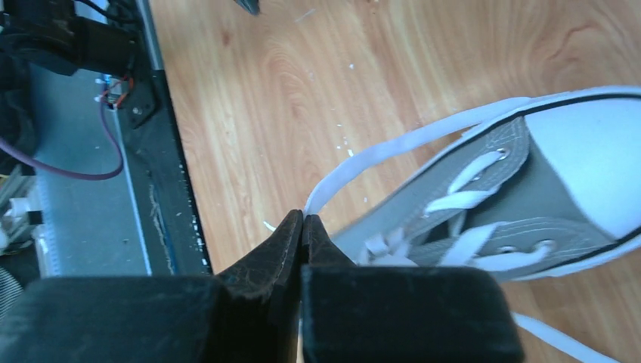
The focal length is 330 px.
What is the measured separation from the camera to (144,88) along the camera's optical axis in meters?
0.425

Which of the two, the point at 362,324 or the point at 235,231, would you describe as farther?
the point at 235,231

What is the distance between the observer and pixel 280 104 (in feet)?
0.999

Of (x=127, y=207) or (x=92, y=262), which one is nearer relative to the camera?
(x=127, y=207)

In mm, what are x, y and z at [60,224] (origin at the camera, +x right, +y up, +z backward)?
(-503, -89, -629)

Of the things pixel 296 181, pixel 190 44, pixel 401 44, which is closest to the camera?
pixel 401 44

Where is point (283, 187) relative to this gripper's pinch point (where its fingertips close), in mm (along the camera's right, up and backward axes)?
(-26, 11, -157)

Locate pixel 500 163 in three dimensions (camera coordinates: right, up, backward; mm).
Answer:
(92, 8, -162)

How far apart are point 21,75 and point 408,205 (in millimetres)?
837

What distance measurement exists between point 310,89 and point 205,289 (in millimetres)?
264

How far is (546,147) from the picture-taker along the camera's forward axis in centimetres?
15.3

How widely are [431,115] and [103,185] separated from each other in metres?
0.515

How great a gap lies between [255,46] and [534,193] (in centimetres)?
27.3

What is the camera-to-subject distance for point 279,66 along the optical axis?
11.97 inches

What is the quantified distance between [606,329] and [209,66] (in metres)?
0.397

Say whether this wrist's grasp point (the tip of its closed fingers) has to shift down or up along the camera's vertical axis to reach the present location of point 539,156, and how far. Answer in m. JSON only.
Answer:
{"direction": "up", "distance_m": 0.029}

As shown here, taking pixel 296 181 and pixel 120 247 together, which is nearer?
pixel 296 181

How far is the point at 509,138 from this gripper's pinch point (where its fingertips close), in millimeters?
113

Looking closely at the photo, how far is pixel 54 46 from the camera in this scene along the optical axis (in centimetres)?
35.4

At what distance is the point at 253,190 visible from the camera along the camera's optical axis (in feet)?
1.076

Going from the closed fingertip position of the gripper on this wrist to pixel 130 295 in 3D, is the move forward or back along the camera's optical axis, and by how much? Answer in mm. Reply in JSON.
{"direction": "back", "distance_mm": 116}

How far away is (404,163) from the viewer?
238mm

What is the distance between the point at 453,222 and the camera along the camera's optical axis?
0.534 feet

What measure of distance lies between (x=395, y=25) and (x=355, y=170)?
0.135 m

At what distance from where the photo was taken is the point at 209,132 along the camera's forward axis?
1.200 feet

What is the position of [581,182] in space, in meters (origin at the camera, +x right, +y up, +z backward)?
(0.118, -0.001, -0.144)

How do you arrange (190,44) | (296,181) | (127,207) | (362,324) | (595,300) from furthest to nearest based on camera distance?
1. (127,207)
2. (190,44)
3. (296,181)
4. (595,300)
5. (362,324)
